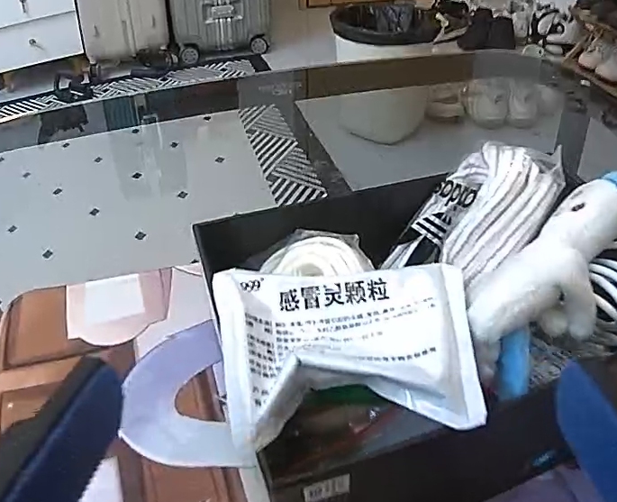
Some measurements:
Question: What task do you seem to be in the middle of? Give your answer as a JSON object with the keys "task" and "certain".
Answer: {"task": "putting items into an open container on the table or picking them out of it", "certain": false}

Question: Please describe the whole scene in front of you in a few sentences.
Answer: An open black box sits on a glass-topped table, filled with a white packet with Chinese lettering, bundles of white cord and a white plush toy, among other things. Under and beside it is a brown, pink and lilac patterned surface. Beyond the table are a bin with a black liner, suitcases and a number of shoes.

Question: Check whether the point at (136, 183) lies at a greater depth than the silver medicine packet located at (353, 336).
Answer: yes

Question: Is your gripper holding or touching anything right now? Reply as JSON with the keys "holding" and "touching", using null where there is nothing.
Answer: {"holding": null, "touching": null}

